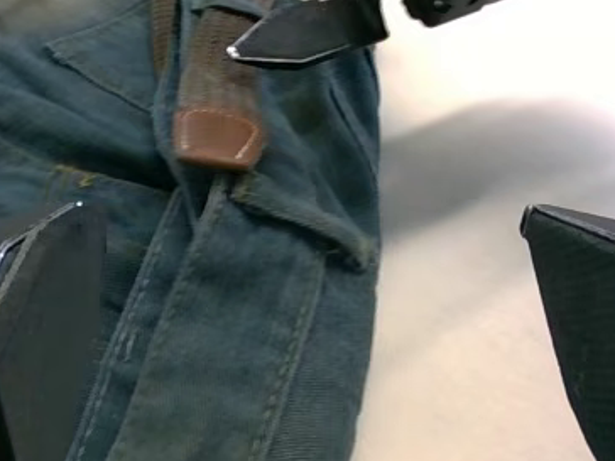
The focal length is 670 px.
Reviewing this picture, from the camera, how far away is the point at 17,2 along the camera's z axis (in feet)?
1.045

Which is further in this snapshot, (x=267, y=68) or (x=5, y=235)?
(x=267, y=68)

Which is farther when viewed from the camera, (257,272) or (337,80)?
(337,80)

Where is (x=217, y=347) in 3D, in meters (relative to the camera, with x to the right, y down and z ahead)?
(-0.026, 0.034, 0.191)

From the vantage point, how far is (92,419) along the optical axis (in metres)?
0.172

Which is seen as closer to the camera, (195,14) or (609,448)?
(609,448)

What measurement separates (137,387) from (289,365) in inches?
1.72

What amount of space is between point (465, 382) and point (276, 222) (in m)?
0.081

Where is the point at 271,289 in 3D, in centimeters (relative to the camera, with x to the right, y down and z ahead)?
(-1.2, 1.8, 20.9)

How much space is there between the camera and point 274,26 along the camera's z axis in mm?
264

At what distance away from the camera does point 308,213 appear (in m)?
0.235

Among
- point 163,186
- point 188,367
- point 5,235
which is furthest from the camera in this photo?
point 163,186

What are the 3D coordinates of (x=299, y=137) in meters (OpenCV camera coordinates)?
(-0.003, -0.037, 0.269)

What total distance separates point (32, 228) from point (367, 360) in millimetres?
148

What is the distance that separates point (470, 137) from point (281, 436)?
199 millimetres

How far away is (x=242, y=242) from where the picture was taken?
0.720 feet

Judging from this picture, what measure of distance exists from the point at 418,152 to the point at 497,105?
2.69 inches

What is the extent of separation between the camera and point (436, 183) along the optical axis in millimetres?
297

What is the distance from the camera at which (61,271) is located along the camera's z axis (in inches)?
3.04

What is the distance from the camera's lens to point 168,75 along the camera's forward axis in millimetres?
275

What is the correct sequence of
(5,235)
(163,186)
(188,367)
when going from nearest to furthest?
(5,235), (188,367), (163,186)

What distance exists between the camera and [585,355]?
8.7 cm

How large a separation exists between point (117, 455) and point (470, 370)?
0.116 meters
